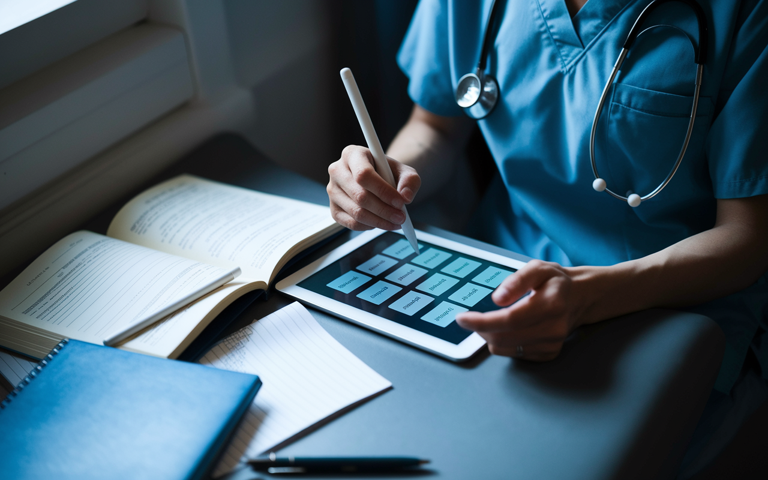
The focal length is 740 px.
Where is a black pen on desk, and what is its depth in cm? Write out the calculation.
Pixel: (332, 464)
Opposite edges: (249, 464), (428, 462)
Span in the image = sqrt((428 - 249)^2 + (464 - 462)^2) = 179 px
Actual span: about 12.8 cm
Depth = focal length * actual span / span in the image = 740 * 12.8 / 179 = 52.9 cm
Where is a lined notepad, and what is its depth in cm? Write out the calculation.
Pixel: (290, 378)
Opposite edges: (214, 474), (343, 346)
Span in the image = sqrt((343 - 214)^2 + (474 - 346)^2) = 182 px
Actual span: about 14.9 cm
Depth = focal length * actual span / span in the image = 740 * 14.9 / 182 = 60.6 cm
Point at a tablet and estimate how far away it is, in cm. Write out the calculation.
Pixel: (405, 287)
Opposite edges: (279, 282), (488, 296)
Span in the image = sqrt((488 - 279)^2 + (296 - 282)^2) = 209 px
Actual span: about 19.9 cm
Depth = focal length * actual span / span in the image = 740 * 19.9 / 209 = 70.5 cm
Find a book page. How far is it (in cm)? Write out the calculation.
Pixel: (222, 224)
Opposite edges: (116, 216), (339, 228)
Span in the image = sqrt((339 - 116)^2 + (228 - 216)^2) = 223 px
Actual span: about 24.0 cm
Depth = focal length * actual span / span in the image = 740 * 24.0 / 223 = 79.6 cm
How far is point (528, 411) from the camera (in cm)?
56.5
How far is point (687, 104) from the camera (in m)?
0.711
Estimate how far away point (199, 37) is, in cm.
95.3
